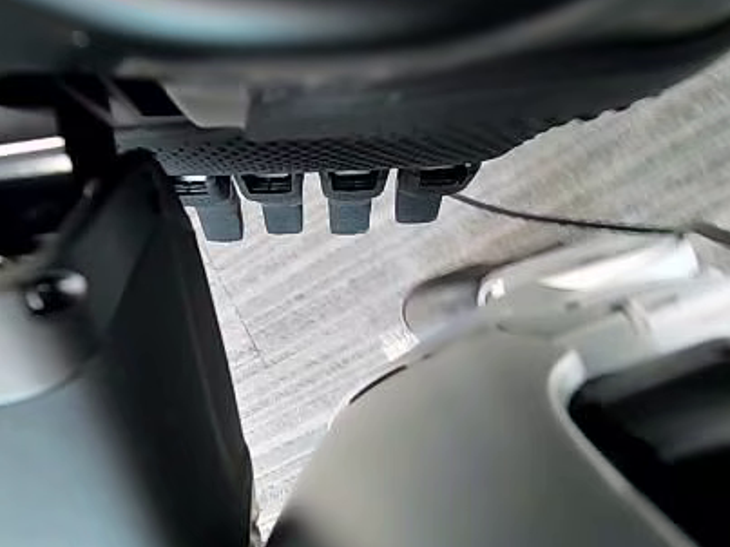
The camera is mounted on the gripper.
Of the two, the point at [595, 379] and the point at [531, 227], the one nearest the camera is the point at [595, 379].
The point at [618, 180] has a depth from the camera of 59.5 cm.
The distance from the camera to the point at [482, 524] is 8.6 cm.
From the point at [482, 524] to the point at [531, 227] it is 55.4 cm.
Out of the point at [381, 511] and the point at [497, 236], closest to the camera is the point at [381, 511].
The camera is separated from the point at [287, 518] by 9.0 cm.
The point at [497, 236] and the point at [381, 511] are 55.0 cm apart.
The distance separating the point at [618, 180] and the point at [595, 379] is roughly 51.7 cm.
